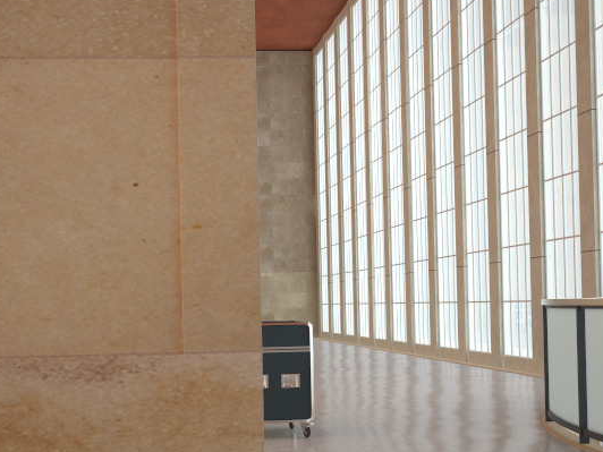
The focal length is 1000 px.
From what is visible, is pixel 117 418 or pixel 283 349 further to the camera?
pixel 283 349

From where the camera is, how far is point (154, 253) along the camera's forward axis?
6938mm

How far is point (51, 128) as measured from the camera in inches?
271

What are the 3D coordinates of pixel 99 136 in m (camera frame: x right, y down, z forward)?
(-1.41, -0.62, 6.94)

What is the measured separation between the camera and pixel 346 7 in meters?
53.6

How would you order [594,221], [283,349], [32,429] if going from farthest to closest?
[594,221] > [283,349] > [32,429]

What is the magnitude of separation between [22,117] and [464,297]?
29430mm

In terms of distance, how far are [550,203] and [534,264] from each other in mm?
1863

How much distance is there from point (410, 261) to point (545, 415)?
27.3 m

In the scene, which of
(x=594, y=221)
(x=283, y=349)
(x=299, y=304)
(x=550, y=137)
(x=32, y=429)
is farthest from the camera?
(x=299, y=304)

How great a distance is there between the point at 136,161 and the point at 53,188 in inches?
23.7

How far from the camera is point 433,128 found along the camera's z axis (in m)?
38.8

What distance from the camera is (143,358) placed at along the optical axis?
6.84 m

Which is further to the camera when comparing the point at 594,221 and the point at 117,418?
the point at 594,221

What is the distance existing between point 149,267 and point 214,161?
875 mm

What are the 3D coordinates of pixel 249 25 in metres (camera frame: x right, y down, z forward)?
(-0.37, -1.41, 7.15)

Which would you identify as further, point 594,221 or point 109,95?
point 594,221

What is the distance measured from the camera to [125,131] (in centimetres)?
697

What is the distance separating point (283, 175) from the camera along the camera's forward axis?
6207 cm

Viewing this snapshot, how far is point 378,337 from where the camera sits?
156ft

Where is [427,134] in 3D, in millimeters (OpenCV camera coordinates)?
(4799, -3485, 39274)

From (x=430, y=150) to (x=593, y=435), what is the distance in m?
27.7

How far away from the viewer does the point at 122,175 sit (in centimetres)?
694
